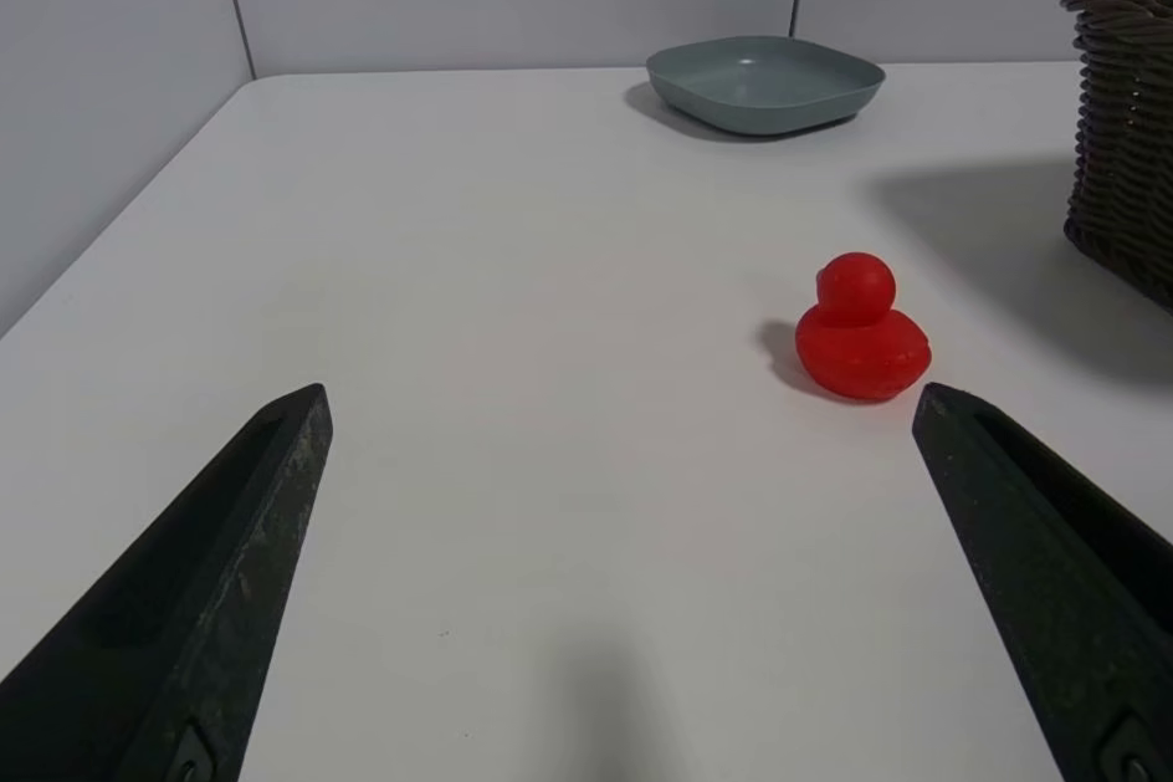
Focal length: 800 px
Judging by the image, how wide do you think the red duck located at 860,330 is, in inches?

1.5 inches

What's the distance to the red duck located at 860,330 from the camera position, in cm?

29.2 centimetres

